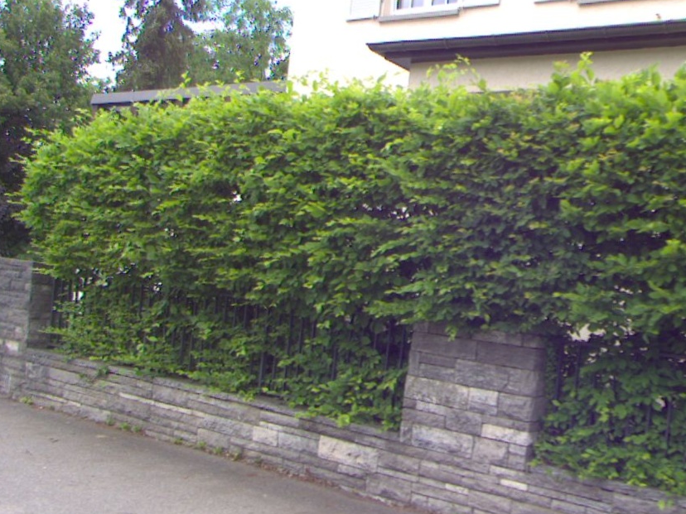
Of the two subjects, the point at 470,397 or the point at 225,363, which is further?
the point at 225,363

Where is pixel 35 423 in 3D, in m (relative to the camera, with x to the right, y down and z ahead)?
(-2.73, 1.47, 7.85)

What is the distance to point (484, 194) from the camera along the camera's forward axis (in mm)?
5183

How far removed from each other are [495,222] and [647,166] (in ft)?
3.73

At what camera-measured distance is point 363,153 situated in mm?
5918

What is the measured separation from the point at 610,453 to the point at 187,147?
4.22m

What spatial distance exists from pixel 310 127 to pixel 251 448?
2499mm

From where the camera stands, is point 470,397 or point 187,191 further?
point 187,191

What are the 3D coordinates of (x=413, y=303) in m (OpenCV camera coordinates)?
(0.51, 0.32, 5.97)

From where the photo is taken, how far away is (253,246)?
6.76 meters

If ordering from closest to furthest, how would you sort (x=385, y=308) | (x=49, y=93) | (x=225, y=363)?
(x=385, y=308), (x=225, y=363), (x=49, y=93)

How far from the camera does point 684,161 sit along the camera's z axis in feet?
14.1

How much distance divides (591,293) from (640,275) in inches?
15.7

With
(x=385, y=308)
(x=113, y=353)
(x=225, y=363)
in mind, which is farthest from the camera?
(x=113, y=353)

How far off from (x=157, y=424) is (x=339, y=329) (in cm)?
215

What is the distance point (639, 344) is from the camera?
4.89 m

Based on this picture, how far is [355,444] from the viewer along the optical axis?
5.99 m

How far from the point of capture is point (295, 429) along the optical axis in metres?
6.41

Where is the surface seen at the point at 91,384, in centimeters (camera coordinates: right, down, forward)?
(-233, 118, 818)

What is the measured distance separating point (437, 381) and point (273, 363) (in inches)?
82.0

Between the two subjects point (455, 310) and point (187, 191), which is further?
point (187, 191)

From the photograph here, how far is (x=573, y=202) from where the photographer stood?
4.81 m

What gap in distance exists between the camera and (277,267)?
6.46 m
